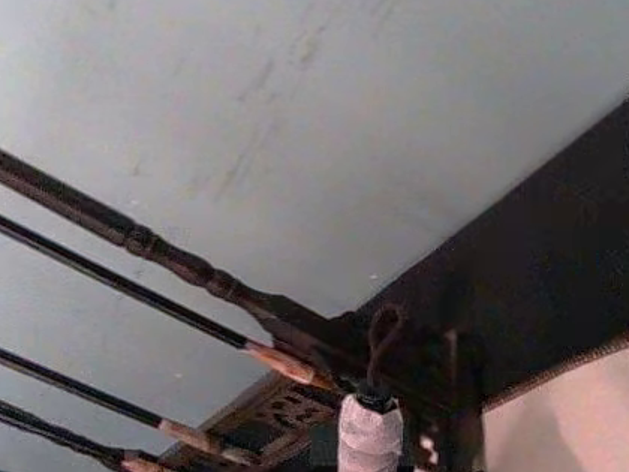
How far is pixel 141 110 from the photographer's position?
410 mm

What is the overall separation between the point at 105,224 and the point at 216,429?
177mm

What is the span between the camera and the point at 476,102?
36.7 centimetres

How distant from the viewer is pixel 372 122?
1.275 ft

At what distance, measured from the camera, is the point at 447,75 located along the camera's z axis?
357mm

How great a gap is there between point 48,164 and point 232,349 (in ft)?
0.856

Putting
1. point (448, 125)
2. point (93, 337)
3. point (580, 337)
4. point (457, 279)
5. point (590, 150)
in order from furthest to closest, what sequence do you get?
1. point (93, 337)
2. point (457, 279)
3. point (448, 125)
4. point (590, 150)
5. point (580, 337)

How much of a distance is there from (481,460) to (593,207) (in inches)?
5.92

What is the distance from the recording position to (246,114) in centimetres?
40.0

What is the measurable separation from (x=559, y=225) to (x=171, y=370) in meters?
0.475

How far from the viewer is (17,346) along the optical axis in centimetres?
68.1

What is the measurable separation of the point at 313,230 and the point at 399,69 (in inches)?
6.14

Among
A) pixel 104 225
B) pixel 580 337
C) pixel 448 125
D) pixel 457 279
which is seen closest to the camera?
pixel 104 225

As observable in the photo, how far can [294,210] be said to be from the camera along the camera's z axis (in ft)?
1.500

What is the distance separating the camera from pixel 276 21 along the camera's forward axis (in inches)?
13.74

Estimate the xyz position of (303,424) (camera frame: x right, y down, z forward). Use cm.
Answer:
(-0.7, 11.5, 35.6)

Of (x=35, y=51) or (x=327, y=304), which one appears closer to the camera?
(x=35, y=51)

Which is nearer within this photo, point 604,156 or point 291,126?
point 604,156

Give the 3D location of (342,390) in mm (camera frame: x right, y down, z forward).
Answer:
(13, 74, 281)

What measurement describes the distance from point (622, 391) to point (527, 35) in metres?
0.200

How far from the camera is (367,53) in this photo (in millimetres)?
355

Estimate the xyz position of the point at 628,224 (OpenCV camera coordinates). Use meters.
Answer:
(0.160, -0.006, 0.294)

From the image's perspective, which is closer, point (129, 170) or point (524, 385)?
point (524, 385)
